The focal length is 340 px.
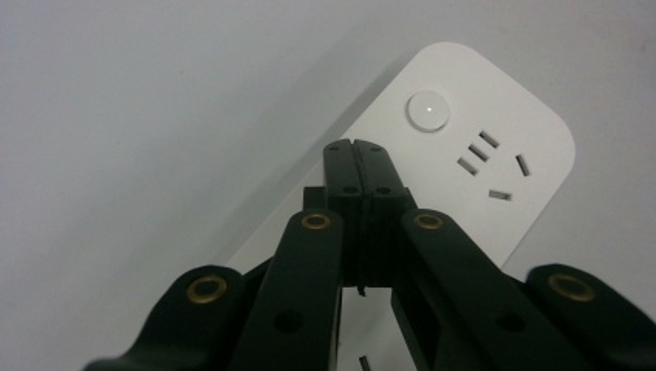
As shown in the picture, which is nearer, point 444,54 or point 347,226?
point 347,226

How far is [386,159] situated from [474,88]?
0.174 ft

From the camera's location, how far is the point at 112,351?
0.128 m

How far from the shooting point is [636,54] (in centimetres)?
16.3

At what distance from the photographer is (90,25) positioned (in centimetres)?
15.5

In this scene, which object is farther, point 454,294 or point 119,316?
point 119,316

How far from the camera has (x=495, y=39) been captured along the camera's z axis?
0.162m

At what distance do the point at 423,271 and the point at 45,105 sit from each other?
6.81 inches

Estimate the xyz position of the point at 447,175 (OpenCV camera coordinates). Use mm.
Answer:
(41, -4, 116)

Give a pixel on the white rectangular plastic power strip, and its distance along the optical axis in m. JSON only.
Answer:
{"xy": [497, 164], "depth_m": 0.118}

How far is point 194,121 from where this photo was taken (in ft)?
0.485

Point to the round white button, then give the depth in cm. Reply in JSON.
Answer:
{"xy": [429, 108], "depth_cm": 11.9}

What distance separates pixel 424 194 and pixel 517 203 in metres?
0.032

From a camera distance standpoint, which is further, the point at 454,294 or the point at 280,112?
the point at 280,112

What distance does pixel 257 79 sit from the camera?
153mm

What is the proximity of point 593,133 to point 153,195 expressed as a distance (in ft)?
0.651

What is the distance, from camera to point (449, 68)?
0.124 m

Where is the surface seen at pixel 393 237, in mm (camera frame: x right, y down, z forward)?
(15, 12, 78)

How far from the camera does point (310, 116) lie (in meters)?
0.150
